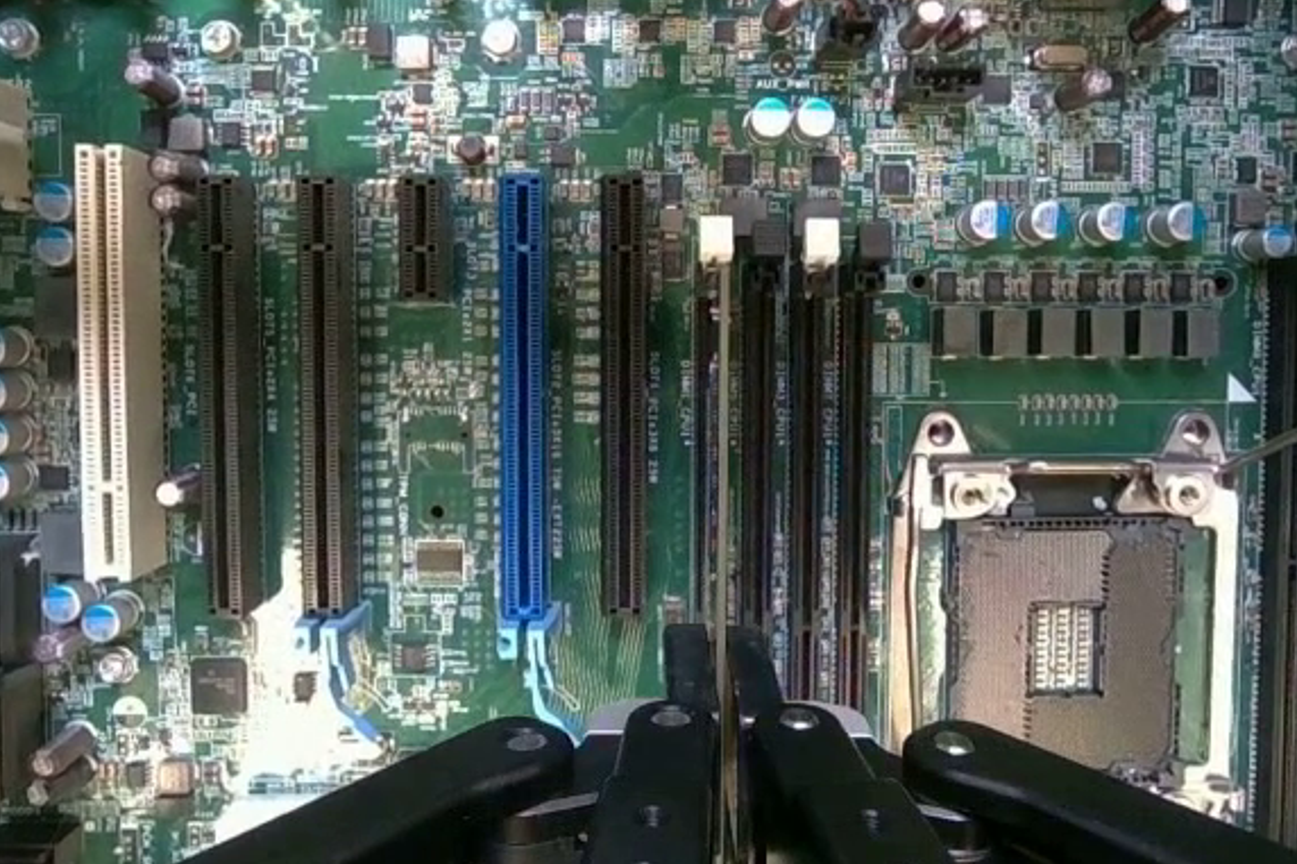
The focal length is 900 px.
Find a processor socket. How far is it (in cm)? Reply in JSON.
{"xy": [1069, 622], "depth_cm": 19.2}
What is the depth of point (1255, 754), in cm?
19.5
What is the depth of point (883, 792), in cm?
8.9
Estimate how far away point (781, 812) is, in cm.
9.5
